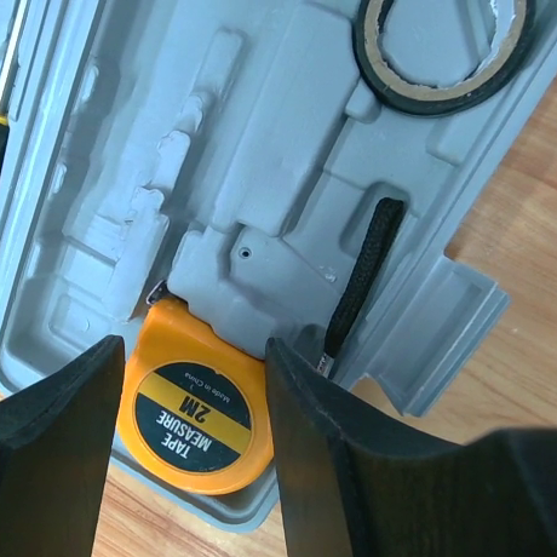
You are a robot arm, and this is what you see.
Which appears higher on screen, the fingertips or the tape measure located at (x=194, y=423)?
the fingertips
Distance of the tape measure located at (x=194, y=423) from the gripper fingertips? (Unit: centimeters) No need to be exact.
3 cm
